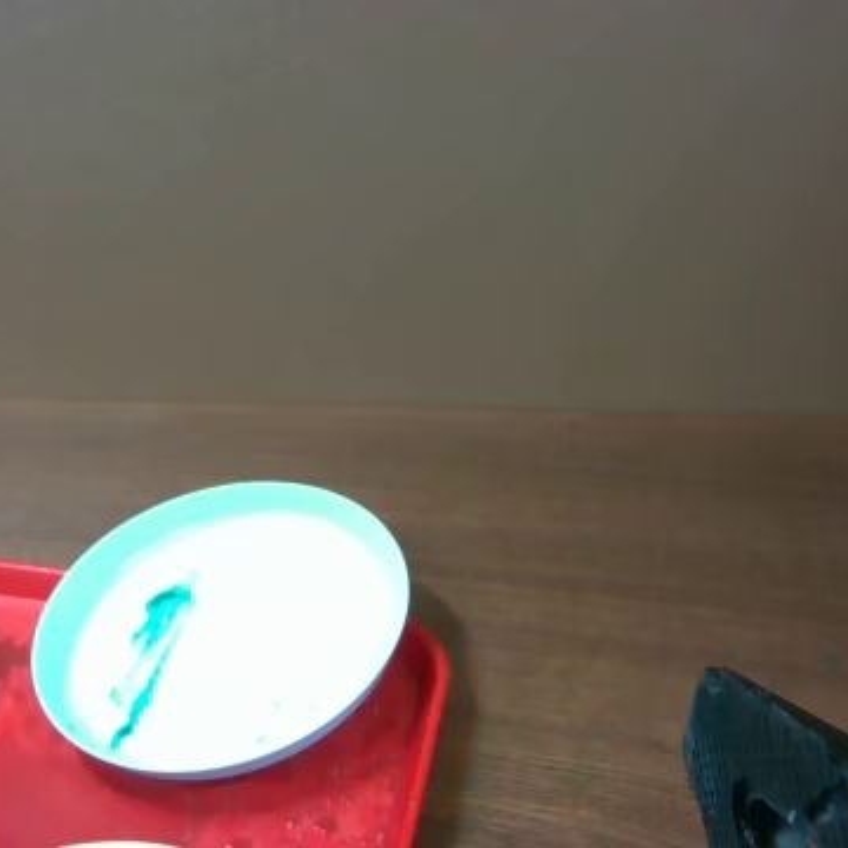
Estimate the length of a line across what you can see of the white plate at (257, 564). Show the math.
Physical size: about 17.8 cm
Edge pixels: (47, 718), (395, 544)
Size in the image = sqrt((395 - 47)^2 + (718 - 544)^2) = 389 px
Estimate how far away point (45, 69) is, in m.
0.617
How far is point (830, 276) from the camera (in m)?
0.520
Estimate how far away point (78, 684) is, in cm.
35.8
